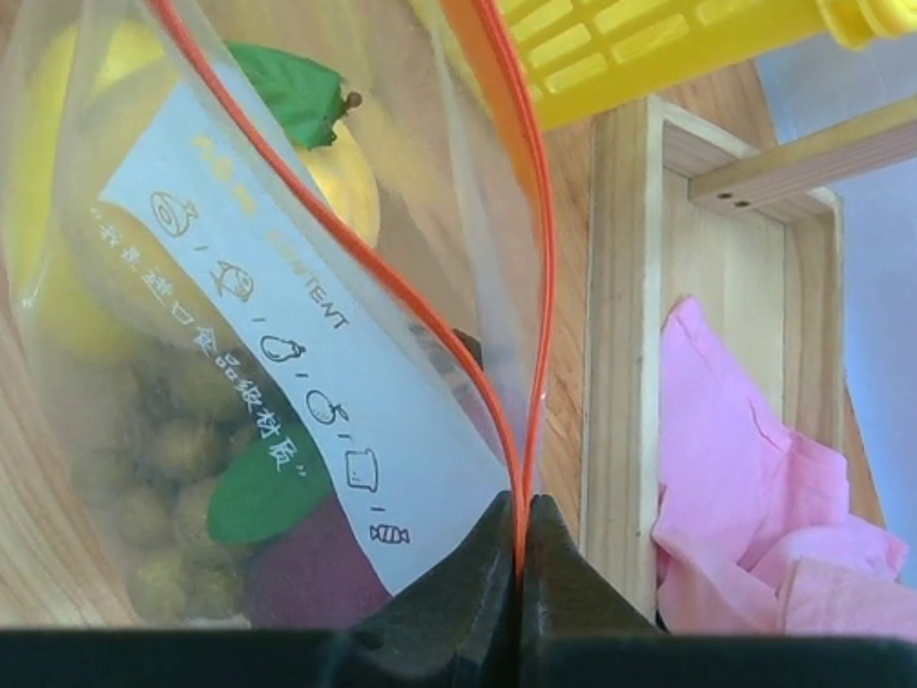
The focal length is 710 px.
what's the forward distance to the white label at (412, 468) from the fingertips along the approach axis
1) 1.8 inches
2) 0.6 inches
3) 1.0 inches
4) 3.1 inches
2) 0.6 inches
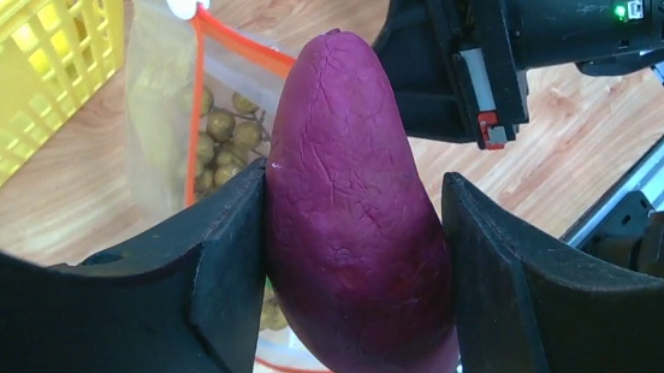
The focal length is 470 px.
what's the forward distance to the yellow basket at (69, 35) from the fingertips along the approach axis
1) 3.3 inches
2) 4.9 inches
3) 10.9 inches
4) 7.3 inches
2) 4.9 inches
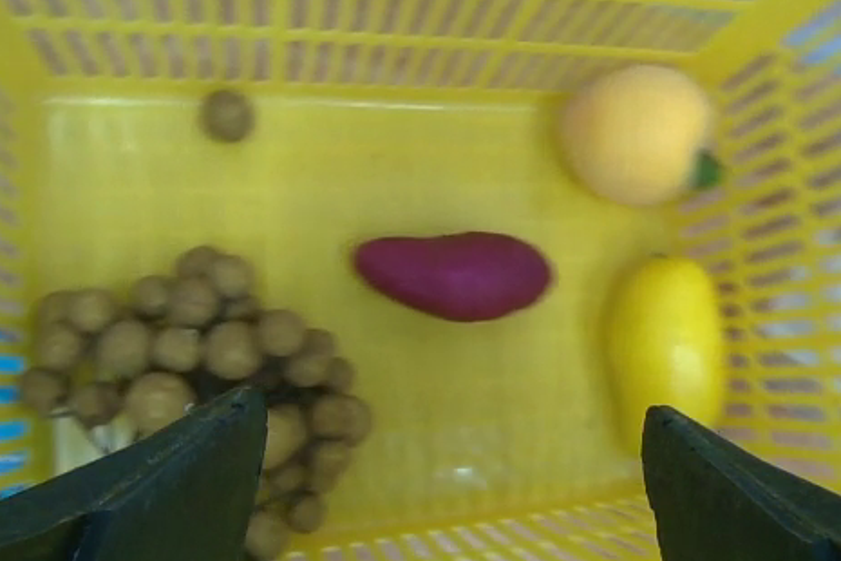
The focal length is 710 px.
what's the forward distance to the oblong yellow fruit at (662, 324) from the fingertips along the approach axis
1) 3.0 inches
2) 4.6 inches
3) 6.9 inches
3) 6.9 inches
